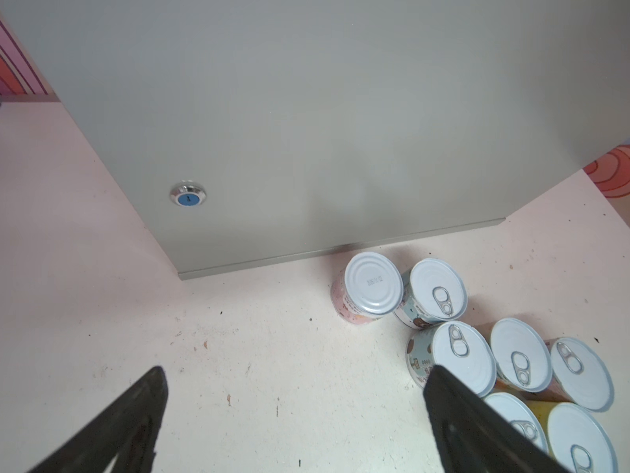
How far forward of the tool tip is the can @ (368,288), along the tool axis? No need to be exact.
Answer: 19 cm.
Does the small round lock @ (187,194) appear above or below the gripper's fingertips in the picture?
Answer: Above.
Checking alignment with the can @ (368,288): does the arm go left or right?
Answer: Right.
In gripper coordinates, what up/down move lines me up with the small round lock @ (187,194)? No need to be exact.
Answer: Up 2 cm.
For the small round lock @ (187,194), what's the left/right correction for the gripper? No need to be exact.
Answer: Left 8 cm.
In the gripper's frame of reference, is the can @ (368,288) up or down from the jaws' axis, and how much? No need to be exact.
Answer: Down 11 cm.
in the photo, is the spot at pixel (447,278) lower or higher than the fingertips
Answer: Higher.
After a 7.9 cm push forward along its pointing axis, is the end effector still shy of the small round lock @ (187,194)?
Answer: Yes.
